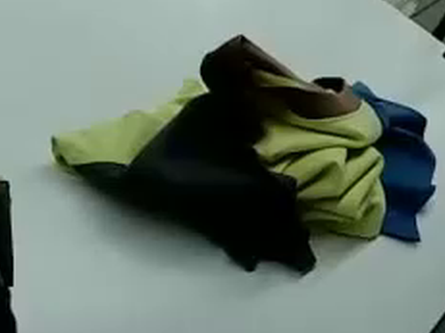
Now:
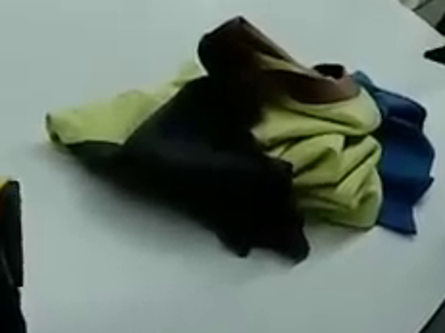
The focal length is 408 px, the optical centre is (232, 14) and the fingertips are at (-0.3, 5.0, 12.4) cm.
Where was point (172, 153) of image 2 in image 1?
[177, 171]
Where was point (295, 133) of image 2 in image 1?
[298, 148]
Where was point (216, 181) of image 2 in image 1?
[222, 198]
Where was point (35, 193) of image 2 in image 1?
[42, 213]
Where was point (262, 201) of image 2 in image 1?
[268, 215]
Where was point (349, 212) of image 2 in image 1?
[354, 223]
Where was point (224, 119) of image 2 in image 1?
[227, 136]
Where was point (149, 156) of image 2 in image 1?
[154, 175]
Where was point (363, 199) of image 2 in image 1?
[367, 210]
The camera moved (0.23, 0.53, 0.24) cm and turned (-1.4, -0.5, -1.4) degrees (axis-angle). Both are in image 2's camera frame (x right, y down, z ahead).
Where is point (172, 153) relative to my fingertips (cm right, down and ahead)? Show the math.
Match in image 1: (177, 171)
Lens distortion: too large to triangulate
Depth by eye: about 21.3 cm
Right of the camera: about -3.3 cm
Down from the camera: about 7.6 cm
From the fingertips = (right, down, depth) - fingertips = (-3.3, 7.6, 21.3) - (-0.3, 5.0, 12.4) = (-3.0, 2.6, 8.9) cm
Would the fingertips close on that exact spot? no
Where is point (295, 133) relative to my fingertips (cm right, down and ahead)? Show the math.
Match in image 1: (298, 148)
Lens distortion: small
With the camera's turn undone = (298, 148) rotated by (1.4, 0.5, 1.4) degrees = (298, 139)
Disparity in y = 139 - 133 = 6 px, too small to triangulate
Depth by eye: about 25.0 cm
Right of the camera: about 4.0 cm
Down from the camera: about 7.6 cm
From the fingertips = (right, down, depth) - fingertips = (4.0, 7.6, 25.0) - (-0.3, 5.0, 12.4) = (4.3, 2.6, 12.6) cm
Would the fingertips close on that exact spot? no
